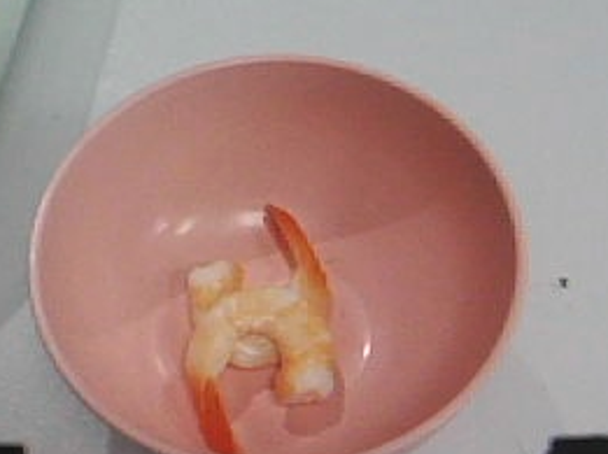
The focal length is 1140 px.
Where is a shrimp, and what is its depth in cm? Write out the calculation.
Location: (248, 324)
Edge pixels: (192, 335), (329, 327)
Size in pixels = sqrt((329 - 192)^2 + (335 - 327)^2) = 137 px
True size: about 4.1 cm
Depth = focal length * true size / size in pixels = 1140 * 4.1 / 137 = 34.1 cm
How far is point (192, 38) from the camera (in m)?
0.434
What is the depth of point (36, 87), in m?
0.421
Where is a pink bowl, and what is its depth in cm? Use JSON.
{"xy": [164, 189], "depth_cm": 35.6}
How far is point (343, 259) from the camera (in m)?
0.366
